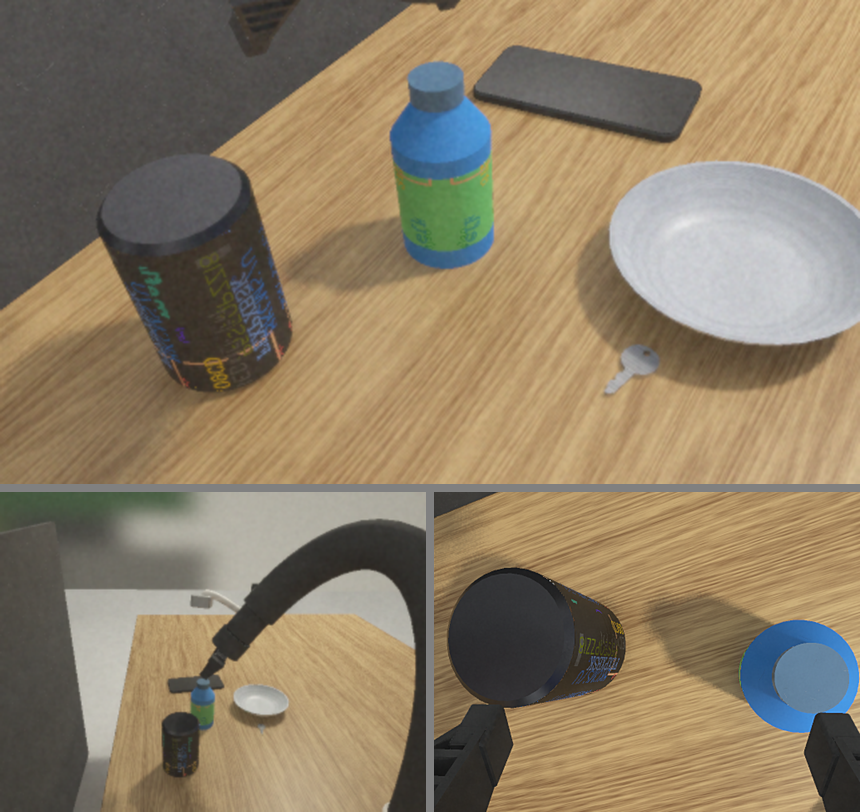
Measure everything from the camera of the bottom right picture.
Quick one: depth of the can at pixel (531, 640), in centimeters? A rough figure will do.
21 centimeters
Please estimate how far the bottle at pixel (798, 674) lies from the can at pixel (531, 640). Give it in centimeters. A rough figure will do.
13 centimeters
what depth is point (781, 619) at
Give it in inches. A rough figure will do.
11 inches
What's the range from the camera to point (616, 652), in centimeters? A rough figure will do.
29 centimeters
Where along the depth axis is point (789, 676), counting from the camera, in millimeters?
177 millimeters
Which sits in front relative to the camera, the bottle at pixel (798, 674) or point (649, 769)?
the bottle at pixel (798, 674)
